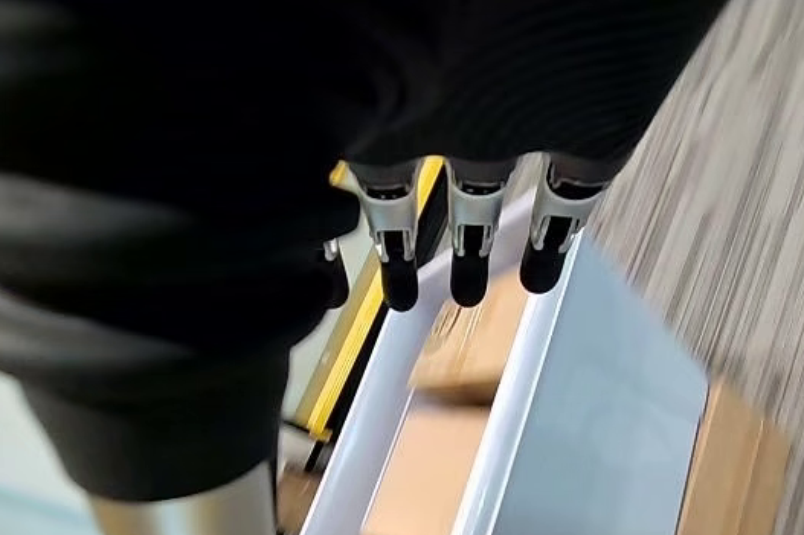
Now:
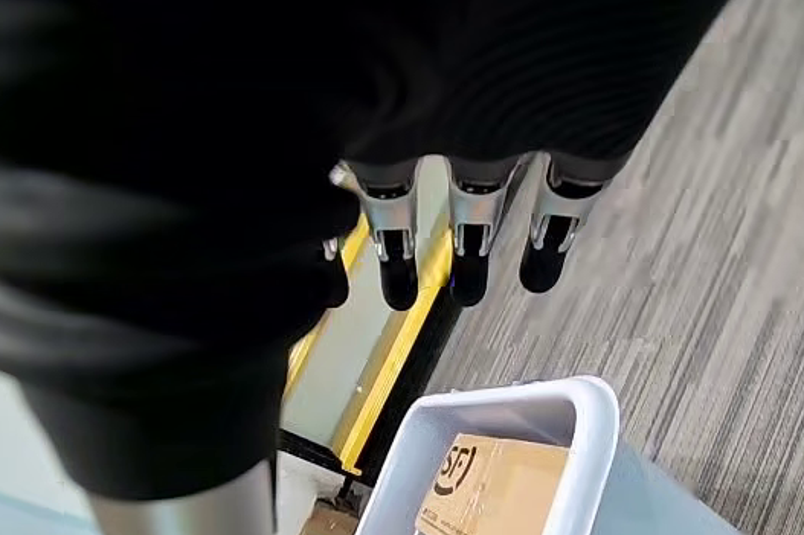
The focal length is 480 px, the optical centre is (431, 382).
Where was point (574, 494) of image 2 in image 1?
hidden
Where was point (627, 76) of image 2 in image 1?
on the gripper
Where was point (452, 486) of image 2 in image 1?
[442, 338]
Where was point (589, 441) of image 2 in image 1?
hidden
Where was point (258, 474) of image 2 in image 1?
on the gripper
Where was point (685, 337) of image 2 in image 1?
[631, 256]
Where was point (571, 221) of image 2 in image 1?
on the gripper
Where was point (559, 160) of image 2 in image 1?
on the gripper
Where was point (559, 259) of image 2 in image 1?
on the gripper
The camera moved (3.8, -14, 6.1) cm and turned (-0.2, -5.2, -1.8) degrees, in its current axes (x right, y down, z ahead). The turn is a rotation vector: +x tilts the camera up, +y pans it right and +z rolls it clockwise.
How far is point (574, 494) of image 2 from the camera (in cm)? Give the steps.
Same point in image 1: hidden, so can't triangulate
Estimated depth ~ 25.9 cm
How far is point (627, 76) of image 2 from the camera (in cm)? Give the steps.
Same point in image 1: it moves with the camera, so can't triangulate
Estimated depth ~ 7.1 cm
